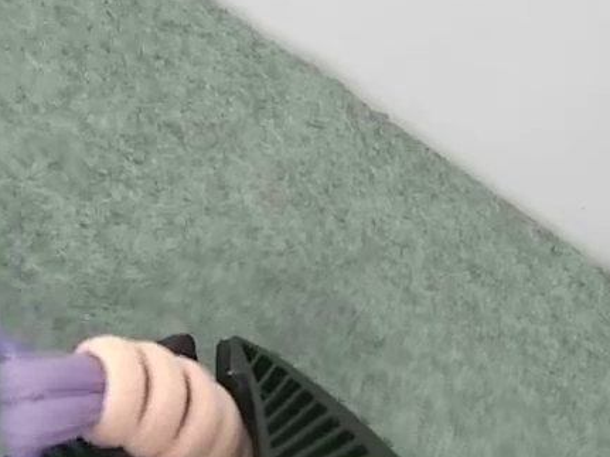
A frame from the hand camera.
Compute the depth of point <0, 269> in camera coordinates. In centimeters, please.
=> 27.6 centimeters
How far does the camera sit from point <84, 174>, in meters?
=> 0.310 meters
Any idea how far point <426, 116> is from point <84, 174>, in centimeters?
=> 23.9 centimeters
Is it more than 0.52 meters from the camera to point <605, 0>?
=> nope
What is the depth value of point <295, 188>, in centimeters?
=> 37.7 centimeters
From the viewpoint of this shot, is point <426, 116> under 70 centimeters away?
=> yep
